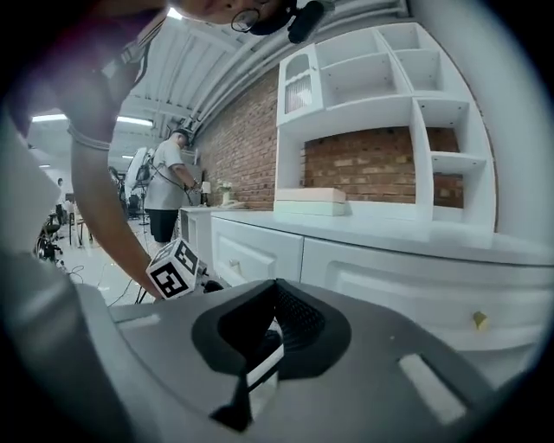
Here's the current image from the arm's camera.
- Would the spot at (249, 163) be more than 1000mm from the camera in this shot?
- Yes
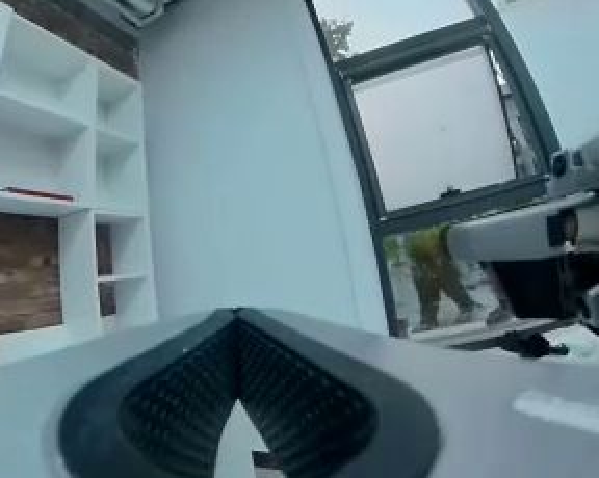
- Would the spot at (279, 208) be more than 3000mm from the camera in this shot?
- No
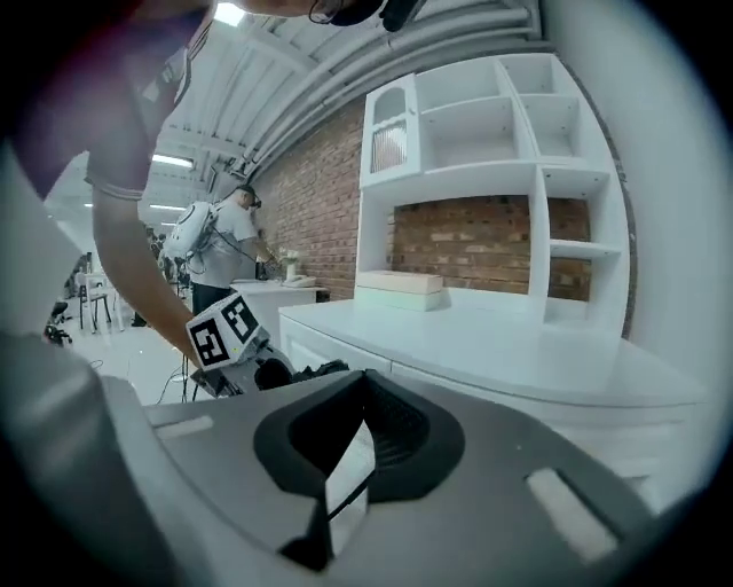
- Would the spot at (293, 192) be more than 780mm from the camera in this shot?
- Yes
